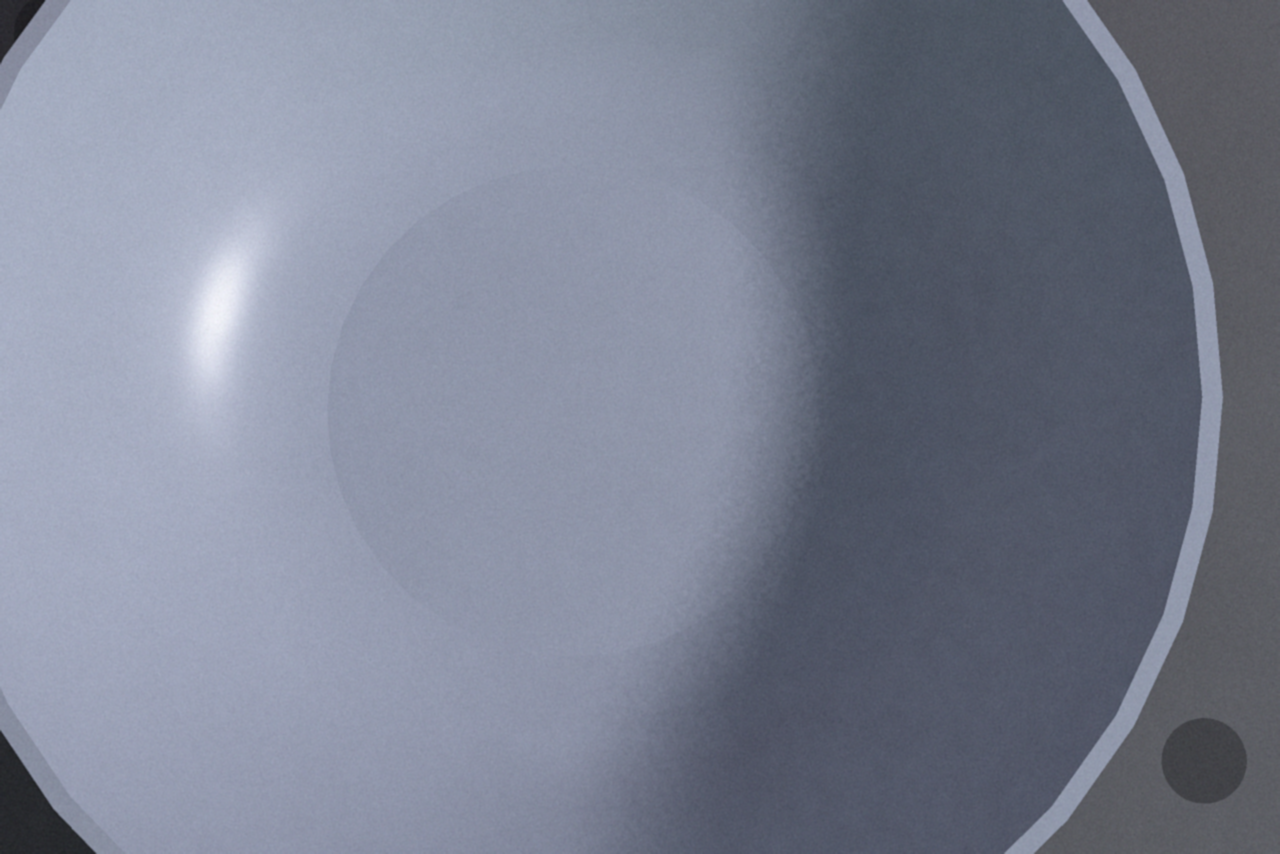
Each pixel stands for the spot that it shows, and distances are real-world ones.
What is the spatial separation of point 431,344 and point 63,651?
0.08m

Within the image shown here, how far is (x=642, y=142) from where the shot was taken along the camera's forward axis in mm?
524

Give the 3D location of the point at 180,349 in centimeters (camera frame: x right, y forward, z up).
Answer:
(-7.3, 51.4, 1.2)

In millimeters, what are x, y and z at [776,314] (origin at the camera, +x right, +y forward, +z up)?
(22, 523, 18)

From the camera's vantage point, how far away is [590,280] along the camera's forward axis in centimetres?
52.4

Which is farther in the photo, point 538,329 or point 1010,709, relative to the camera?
point 538,329

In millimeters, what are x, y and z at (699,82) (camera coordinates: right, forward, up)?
(10, 521, 56)

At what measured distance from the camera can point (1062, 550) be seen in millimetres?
497

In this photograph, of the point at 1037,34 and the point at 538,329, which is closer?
the point at 1037,34

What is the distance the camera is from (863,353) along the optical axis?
0.52 metres

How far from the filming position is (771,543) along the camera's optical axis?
0.52 m

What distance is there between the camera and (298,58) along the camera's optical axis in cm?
51.1

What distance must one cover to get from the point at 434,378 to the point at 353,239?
0.03 m

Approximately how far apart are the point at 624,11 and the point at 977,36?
5.9cm

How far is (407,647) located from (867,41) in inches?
4.79

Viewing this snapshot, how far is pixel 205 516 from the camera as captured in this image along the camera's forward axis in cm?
51.4

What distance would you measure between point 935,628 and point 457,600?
0.08m

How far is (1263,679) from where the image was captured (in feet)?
1.72

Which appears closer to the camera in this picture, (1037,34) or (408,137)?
(1037,34)

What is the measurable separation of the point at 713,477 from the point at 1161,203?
9.0 centimetres

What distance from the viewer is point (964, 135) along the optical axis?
0.51 meters
